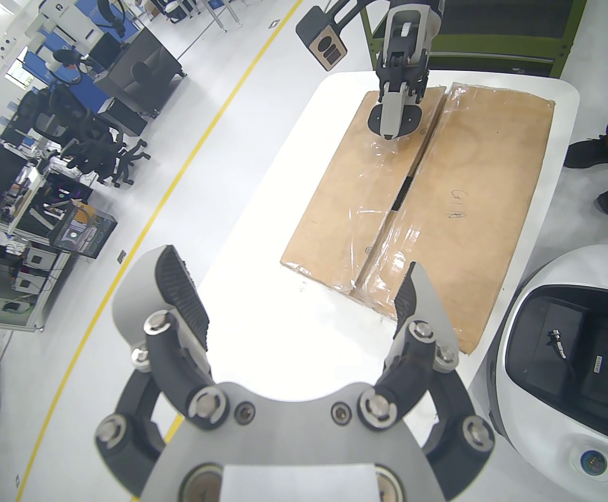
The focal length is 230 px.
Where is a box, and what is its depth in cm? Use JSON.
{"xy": [446, 201], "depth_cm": 25.0}
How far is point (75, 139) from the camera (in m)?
2.321
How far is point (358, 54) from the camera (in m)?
1.625
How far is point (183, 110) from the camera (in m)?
2.605
